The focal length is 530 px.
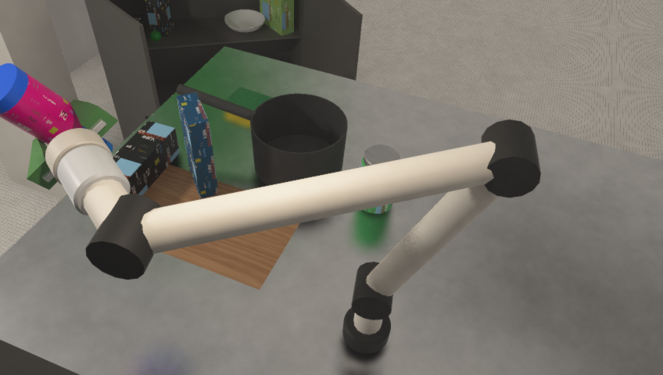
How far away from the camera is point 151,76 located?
176.8 centimetres

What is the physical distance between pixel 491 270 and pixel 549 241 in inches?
5.99

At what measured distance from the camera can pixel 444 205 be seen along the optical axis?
25.29 inches

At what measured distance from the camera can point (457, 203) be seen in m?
0.625

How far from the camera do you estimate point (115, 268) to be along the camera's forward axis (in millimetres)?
526

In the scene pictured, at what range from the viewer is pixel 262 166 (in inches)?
43.12

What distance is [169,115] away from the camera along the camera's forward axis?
1.272m

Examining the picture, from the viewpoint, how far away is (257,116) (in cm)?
113.1

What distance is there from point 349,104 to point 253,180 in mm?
357

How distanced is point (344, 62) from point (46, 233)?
124.4 centimetres

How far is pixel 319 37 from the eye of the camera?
2065 mm

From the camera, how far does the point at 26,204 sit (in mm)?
2188

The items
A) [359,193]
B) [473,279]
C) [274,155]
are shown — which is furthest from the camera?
[274,155]

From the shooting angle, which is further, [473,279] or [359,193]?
[473,279]

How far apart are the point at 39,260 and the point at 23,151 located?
1.333m

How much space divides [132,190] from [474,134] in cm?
78.4

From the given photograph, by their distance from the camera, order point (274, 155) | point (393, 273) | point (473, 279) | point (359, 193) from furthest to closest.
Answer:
point (274, 155)
point (473, 279)
point (393, 273)
point (359, 193)

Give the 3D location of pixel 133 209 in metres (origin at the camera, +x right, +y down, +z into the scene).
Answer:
(-0.196, 0.022, 0.527)

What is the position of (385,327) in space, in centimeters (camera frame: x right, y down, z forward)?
(8.7, 22.6, 85.8)

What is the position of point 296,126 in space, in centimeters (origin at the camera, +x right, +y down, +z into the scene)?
(-8.0, -14.1, 122.4)

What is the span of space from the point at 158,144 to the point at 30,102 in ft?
1.586

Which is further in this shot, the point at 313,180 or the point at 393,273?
the point at 393,273
